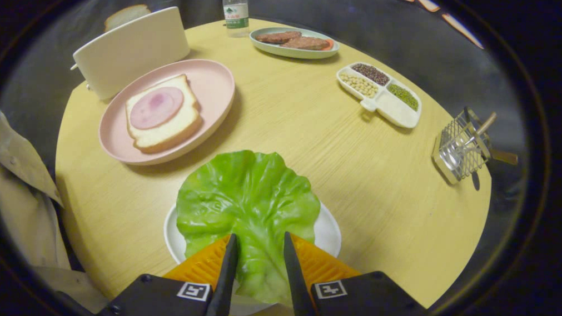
When you look at this photo, can you tell me which of the two, the spot at pixel (323,189) or the spot at pixel (270,89), is positioned farther away from the camera that took it?
A) the spot at pixel (323,189)
B) the spot at pixel (270,89)
Answer:
B
What's the camera's distance to the spot at pixel (297,134)?
A) 5.2 inches
B) 3.1 inches
C) 1.8 inches
D) 8.7 inches
Answer:
D
Is the camera more than 6 inches away from the spot at pixel (248,259)?
A) No
B) Yes
Answer:
A
Is the spot at pixel (390,110) farther from the camera than the spot at pixel (233,200)?
A) Yes
B) No
Answer:
A
Checking: how far is the spot at pixel (297,134) from the spot at pixel (233,200)?
A) 4.8 inches
B) 2.6 inches
C) 16.0 inches
D) 8.7 inches
Answer:
A
What's the distance between the spot at pixel (270,89) and the spot at pixel (248,259)?
A) 35.5 inches
B) 10.0 inches
C) 23.3 inches
D) 15.2 inches
Answer:
B
